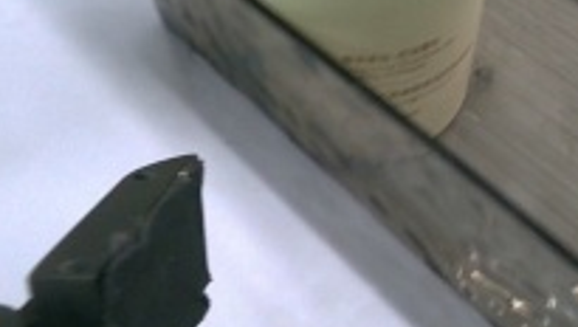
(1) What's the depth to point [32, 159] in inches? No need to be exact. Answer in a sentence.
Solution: The camera is 10 inches from point [32, 159].
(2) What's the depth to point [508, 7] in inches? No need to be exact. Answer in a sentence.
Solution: The camera is 10 inches from point [508, 7].
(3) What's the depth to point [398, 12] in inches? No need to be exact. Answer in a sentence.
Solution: The camera is 6 inches from point [398, 12].
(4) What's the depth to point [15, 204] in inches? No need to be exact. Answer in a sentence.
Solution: The camera is 10 inches from point [15, 204].
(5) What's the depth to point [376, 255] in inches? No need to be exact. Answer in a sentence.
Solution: The camera is 8 inches from point [376, 255].
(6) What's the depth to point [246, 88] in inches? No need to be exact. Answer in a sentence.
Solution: The camera is 10 inches from point [246, 88].
